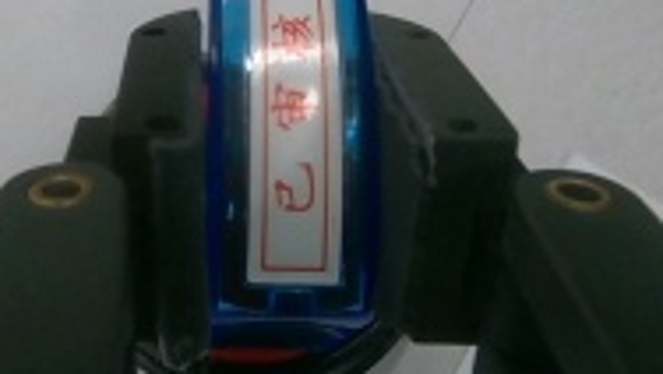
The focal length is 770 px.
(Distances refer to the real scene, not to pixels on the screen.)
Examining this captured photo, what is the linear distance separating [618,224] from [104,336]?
50mm

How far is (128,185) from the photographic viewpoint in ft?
0.27

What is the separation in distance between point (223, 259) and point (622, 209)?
0.04 m

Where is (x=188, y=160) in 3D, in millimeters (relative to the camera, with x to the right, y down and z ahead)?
(-15, -3, 80)

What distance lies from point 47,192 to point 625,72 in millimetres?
141

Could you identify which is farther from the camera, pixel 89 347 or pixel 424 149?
pixel 424 149

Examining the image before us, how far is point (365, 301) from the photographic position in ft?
0.32

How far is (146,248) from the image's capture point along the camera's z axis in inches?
3.28

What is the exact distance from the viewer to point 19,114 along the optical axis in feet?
0.50

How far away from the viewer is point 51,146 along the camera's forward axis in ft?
0.50

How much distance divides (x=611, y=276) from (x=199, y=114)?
0.04 meters

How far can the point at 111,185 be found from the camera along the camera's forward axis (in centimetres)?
7.8

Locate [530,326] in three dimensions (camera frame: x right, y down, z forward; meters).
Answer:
(0.019, 0.014, 0.080)

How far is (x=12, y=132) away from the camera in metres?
0.15

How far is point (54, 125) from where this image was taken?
15.3cm

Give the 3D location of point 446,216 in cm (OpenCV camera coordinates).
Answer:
(1.2, 0.3, 8.6)

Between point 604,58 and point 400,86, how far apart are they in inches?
4.01

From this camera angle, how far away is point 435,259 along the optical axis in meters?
0.09

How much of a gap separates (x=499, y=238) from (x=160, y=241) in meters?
0.04
